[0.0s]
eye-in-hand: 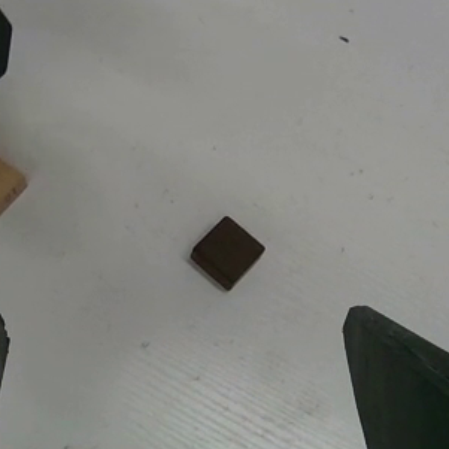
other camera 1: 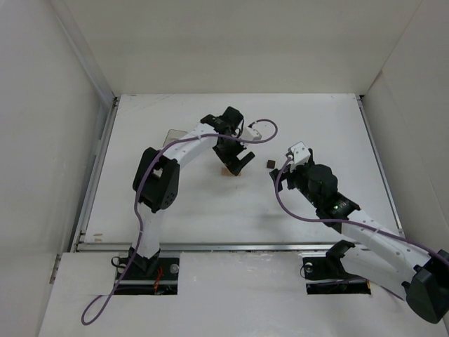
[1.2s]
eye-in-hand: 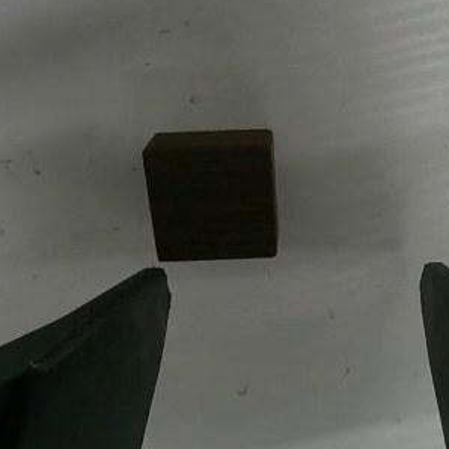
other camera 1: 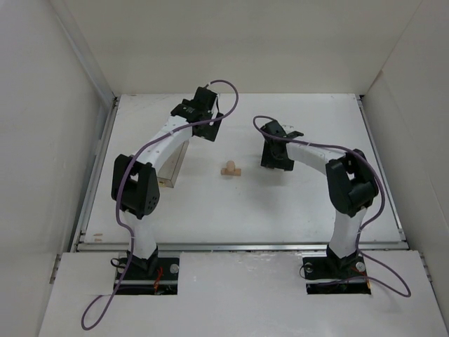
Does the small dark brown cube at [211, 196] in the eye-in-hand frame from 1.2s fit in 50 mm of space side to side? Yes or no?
yes

